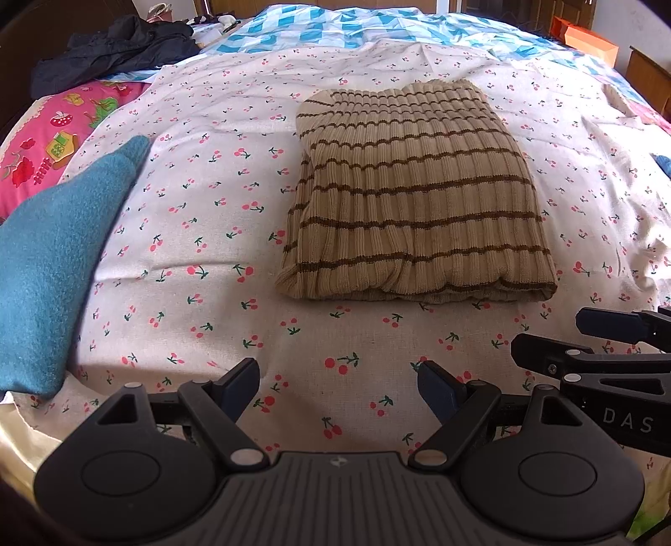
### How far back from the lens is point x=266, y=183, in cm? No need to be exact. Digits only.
27

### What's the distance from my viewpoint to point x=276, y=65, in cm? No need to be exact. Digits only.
45

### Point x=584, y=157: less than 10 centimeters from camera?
No

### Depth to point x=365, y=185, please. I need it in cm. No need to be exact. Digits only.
21

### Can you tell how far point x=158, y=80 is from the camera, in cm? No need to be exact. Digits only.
49

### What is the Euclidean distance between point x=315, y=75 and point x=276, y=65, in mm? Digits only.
112

